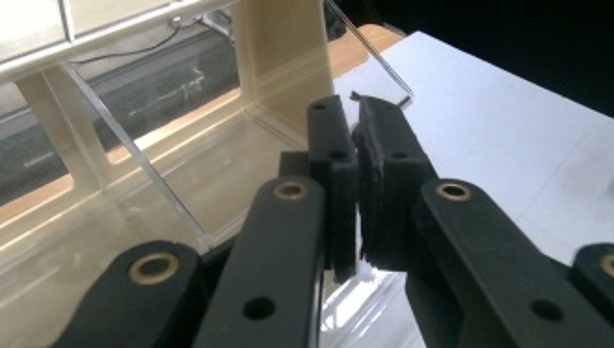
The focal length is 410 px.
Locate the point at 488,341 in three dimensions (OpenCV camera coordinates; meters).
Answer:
(0.025, 0.023, 0.054)

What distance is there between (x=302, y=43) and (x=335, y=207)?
0.184m

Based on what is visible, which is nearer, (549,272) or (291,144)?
(549,272)

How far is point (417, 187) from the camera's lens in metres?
0.087

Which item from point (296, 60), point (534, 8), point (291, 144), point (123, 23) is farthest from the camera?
point (534, 8)

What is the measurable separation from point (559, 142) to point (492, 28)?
0.967 m

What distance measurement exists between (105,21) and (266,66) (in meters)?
0.149

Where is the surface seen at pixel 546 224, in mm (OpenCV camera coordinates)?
(245, 52, 404)

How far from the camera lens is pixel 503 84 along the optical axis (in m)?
0.571

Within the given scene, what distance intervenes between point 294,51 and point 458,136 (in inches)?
12.02

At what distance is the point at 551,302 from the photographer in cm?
5.3

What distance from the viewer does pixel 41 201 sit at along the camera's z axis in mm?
240

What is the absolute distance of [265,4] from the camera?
0.839ft

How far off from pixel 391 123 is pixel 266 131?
0.207 metres

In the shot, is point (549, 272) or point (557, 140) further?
point (557, 140)

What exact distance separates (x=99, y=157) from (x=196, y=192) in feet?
0.198

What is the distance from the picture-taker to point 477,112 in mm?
525

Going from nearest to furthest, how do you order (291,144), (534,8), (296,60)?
(296,60) → (291,144) → (534,8)

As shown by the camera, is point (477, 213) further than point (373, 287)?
No

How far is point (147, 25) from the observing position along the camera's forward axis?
15.3 cm

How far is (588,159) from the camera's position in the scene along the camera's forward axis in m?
0.469

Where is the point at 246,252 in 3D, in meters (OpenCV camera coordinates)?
(-0.010, 0.012, 0.065)

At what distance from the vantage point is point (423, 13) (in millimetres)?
1498
